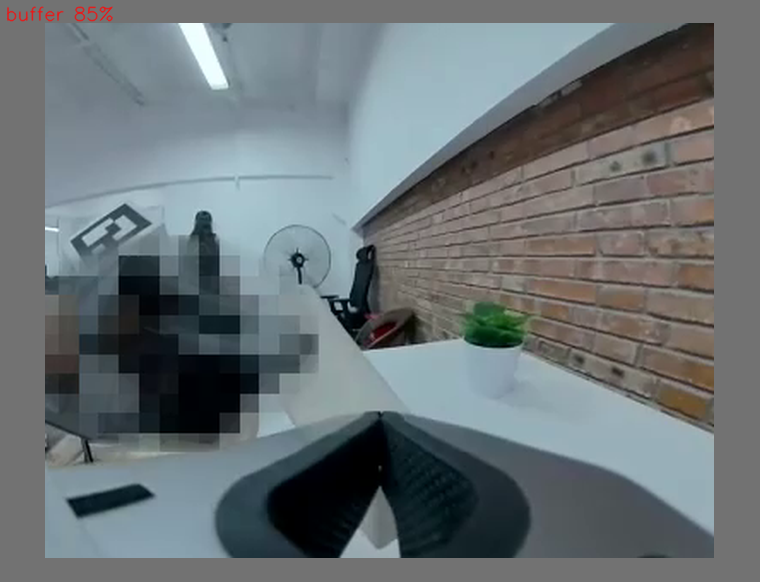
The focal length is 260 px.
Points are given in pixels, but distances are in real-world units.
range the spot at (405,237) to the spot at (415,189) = 0.36 meters
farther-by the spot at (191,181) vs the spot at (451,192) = 1.62 meters
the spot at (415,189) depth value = 1.56 meters
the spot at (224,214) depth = 2.95 meters
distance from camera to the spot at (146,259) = 0.13 meters
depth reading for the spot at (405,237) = 1.80 meters
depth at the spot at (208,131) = 2.74 meters
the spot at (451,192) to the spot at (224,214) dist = 2.99 meters
